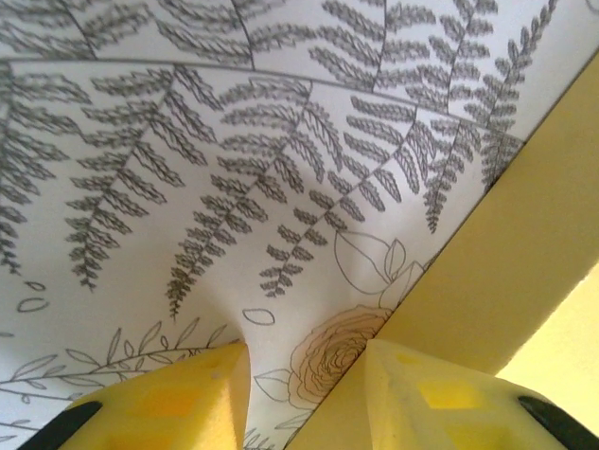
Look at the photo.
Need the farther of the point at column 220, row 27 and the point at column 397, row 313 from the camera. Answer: The point at column 397, row 313.
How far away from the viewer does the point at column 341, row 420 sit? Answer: 104 mm.
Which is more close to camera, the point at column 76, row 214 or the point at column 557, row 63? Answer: The point at column 76, row 214.
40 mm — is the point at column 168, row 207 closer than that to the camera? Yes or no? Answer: No.
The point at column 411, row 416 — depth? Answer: 59 mm.
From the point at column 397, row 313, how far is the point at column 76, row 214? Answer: 84 mm.
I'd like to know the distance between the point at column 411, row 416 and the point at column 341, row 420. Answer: 52 mm.
